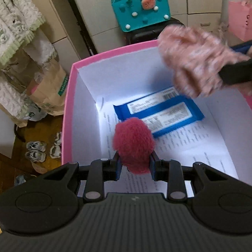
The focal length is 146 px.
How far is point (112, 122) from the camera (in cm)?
26.2
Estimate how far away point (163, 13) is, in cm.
64.5
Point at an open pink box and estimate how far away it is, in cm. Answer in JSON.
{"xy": [68, 108], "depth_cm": 15.9}
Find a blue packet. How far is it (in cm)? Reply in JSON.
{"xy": [159, 114], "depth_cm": 23.9}
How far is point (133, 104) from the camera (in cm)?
25.8
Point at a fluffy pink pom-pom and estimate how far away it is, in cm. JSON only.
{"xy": [133, 143], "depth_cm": 13.7}
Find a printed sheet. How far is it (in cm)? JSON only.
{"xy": [200, 143], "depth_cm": 21.5}
